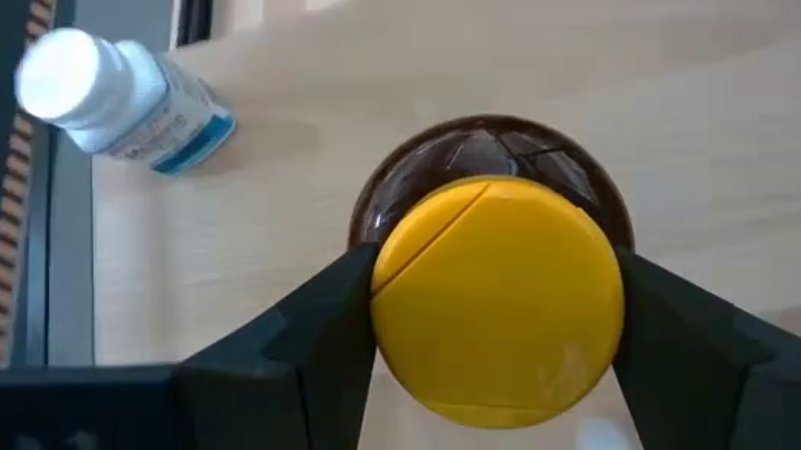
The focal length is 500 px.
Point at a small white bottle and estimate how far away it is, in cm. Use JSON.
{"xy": [135, 110], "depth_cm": 22.0}
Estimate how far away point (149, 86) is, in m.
0.22
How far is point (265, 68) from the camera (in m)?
0.27
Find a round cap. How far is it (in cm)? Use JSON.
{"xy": [498, 286], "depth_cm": 8.5}
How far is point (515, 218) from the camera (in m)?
0.08
